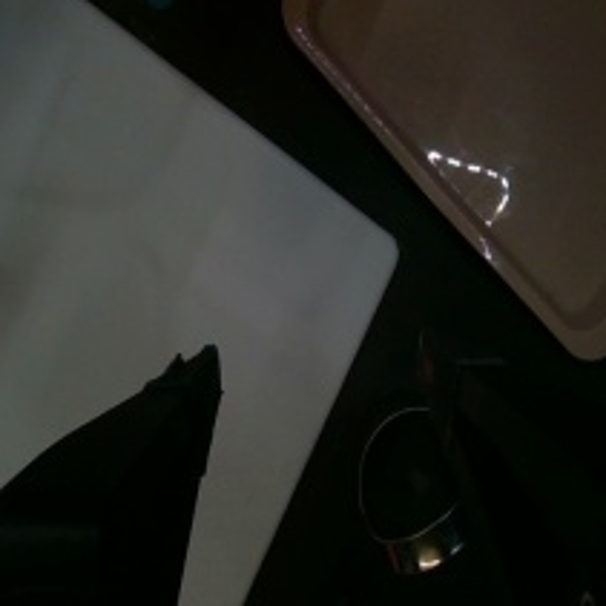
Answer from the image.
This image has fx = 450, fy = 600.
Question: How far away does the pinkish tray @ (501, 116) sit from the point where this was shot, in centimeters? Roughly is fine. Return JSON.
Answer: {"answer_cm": 23}

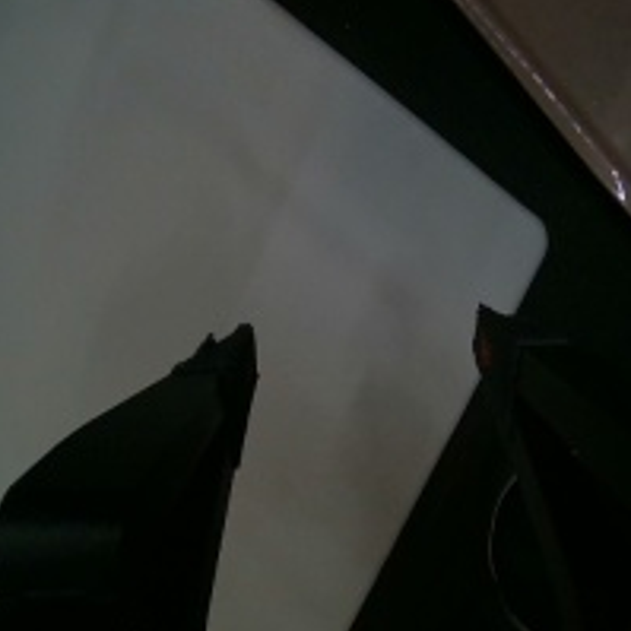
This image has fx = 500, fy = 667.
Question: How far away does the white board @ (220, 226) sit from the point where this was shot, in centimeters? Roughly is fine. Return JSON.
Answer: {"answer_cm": 21}

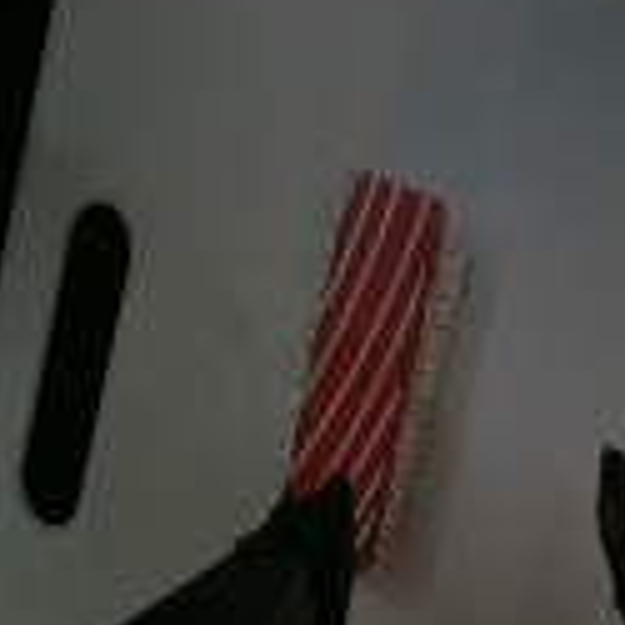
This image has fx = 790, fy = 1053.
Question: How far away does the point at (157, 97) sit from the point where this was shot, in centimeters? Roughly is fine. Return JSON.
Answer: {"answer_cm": 25}

